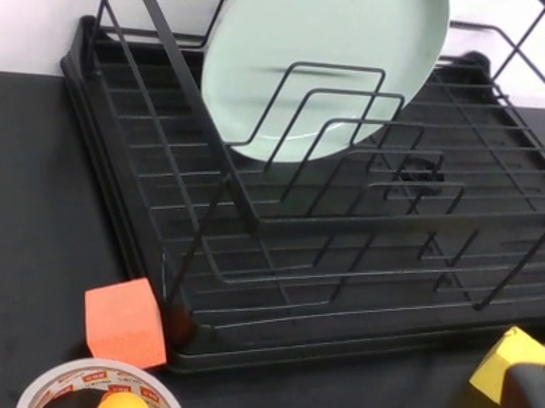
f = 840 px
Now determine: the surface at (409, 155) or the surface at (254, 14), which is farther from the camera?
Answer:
The surface at (409, 155).
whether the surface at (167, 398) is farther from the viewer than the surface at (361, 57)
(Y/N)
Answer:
N.
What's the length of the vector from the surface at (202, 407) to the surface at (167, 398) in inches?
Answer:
1.4 inches.
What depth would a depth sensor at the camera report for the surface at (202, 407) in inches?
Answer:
19.6 inches.
